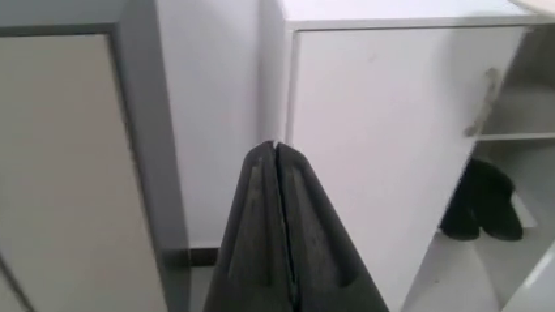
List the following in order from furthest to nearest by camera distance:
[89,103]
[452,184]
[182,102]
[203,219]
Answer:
1. [203,219]
2. [182,102]
3. [452,184]
4. [89,103]

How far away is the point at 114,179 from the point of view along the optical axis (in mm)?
540

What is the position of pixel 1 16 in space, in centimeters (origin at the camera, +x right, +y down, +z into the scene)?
(-29.3, -14.9, 43.1)

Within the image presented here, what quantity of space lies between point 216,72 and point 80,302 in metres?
0.465

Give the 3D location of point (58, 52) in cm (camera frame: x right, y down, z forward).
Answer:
(-23.1, -10.9, 43.2)

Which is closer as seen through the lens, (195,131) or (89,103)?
(89,103)

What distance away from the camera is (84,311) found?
27.84 inches

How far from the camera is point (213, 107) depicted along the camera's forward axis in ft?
2.615

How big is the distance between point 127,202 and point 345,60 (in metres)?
0.340

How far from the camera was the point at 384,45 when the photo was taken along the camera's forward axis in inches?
18.43

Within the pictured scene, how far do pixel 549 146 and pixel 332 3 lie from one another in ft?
1.667

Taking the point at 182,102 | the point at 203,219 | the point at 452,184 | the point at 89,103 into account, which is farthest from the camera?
the point at 203,219

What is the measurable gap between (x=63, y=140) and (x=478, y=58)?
489 millimetres

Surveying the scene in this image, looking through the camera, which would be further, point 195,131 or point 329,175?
point 195,131

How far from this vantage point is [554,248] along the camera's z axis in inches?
28.77

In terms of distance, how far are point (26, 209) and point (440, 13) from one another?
1.867 ft

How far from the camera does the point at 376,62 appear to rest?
478 mm

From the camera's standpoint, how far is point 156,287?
687 mm

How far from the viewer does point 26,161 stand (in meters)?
0.507

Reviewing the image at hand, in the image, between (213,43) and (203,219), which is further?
(203,219)

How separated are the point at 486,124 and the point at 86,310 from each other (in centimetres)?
71.8

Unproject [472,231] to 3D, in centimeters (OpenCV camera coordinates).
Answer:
(32.8, 12.9, 73.9)

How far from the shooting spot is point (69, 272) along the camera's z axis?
641mm
